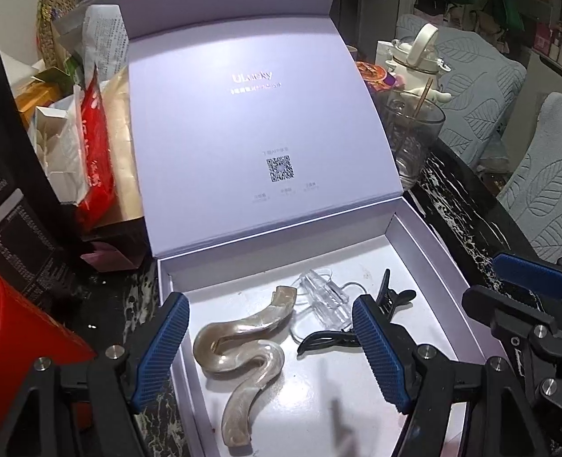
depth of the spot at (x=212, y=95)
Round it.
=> 21 cm.
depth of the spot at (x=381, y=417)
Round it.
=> 16 cm.
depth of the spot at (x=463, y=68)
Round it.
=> 49 cm.
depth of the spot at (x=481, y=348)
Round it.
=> 16 cm.
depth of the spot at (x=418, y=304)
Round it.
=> 23 cm.
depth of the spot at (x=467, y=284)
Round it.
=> 18 cm.
